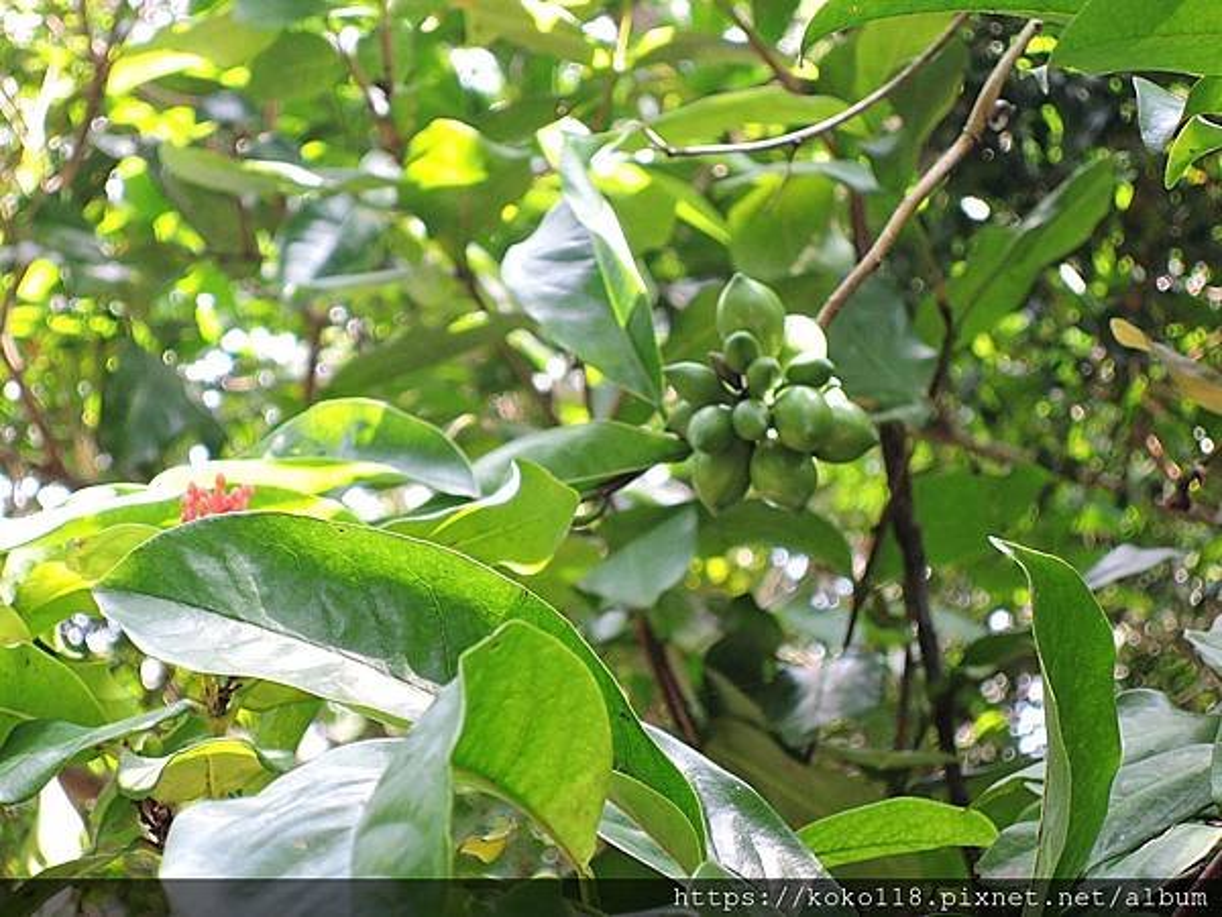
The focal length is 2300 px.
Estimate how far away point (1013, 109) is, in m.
0.90
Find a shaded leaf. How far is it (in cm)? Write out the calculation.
Pixel: (373, 443)
Edge pixels: (278, 426), (469, 465)
Size in the image = sqrt((469 - 278)^2 + (465 - 426)^2) = 195 px
True size ≈ 5.6 cm
Distance from the camera = focal length * true size / size in the image = 2300 * 5.6 / 195 = 66.1 cm
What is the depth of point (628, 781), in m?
0.49
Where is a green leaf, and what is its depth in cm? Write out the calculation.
Pixel: (343, 620)
Edge pixels: (123, 563), (689, 787)
Size in the image = sqrt((689 - 123)^2 + (787 - 563)^2) = 609 px
True size ≈ 13.4 cm
Distance from the camera = focal length * true size / size in the image = 2300 * 13.4 / 609 = 50.6 cm
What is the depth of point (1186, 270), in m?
0.91
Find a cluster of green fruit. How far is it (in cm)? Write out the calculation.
Pixel: (764, 406)
Edge pixels: (740, 274), (781, 506)
Size in the image = sqrt((781 - 740)^2 + (506 - 274)^2) = 236 px
True size ≈ 7.1 cm
Distance from the camera = focal length * true size / size in the image = 2300 * 7.1 / 236 = 69.2 cm
